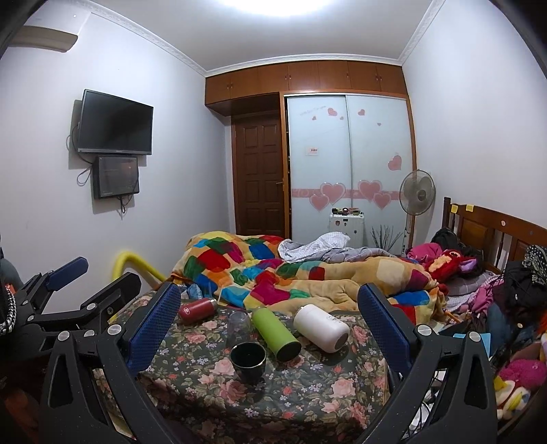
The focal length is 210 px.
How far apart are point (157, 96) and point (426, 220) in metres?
2.897

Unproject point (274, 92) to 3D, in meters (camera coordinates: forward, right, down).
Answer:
(2.113, 0.083, -1.562)

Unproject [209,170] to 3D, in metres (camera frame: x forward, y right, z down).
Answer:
(2.637, -0.747, -0.719)

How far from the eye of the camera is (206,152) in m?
2.532

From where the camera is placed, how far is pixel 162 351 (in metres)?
0.438

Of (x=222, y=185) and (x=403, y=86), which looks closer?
(x=403, y=86)

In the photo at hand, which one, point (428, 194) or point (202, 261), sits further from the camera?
point (428, 194)

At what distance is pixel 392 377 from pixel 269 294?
0.601m

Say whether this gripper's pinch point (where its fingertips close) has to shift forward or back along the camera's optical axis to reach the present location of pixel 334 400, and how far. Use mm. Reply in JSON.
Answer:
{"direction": "forward", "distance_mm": 165}

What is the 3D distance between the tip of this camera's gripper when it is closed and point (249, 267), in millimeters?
1069

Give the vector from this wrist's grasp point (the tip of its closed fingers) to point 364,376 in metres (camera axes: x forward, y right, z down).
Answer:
(0.206, 0.210, 0.291)

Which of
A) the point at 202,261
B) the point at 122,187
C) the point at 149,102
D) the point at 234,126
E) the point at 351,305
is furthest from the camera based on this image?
the point at 234,126

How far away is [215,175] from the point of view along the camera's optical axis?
281.4 cm

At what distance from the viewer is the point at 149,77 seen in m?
1.332

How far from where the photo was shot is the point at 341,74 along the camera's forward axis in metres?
1.864

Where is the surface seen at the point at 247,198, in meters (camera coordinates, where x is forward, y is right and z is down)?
(3.142, -0.297, -0.408)

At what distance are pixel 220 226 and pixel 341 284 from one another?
2.374 meters

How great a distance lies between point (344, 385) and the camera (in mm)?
325

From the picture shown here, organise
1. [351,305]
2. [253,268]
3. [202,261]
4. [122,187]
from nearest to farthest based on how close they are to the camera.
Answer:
[351,305] < [202,261] < [253,268] < [122,187]

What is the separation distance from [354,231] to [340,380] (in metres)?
1.746

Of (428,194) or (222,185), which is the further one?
(222,185)

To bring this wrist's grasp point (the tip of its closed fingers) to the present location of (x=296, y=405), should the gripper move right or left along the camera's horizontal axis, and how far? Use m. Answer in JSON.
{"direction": "right", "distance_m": 0.056}

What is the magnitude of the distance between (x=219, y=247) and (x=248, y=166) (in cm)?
212.5

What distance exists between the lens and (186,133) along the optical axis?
2055mm

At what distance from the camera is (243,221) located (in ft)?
10.614

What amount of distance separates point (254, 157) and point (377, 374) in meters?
2.993

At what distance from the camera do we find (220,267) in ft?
3.359
